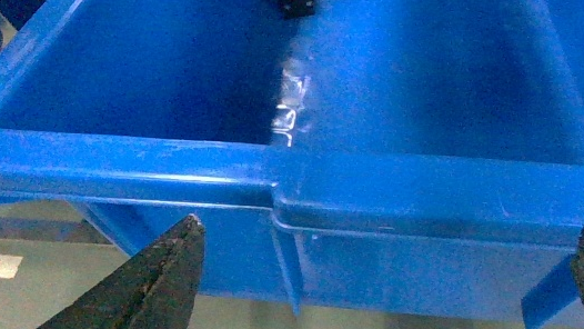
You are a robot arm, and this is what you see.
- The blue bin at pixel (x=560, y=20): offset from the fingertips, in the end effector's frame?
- Right by 20.7 cm, down by 6.0 cm, forward by 38.7 cm.
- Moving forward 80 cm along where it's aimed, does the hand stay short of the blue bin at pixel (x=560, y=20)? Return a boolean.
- False
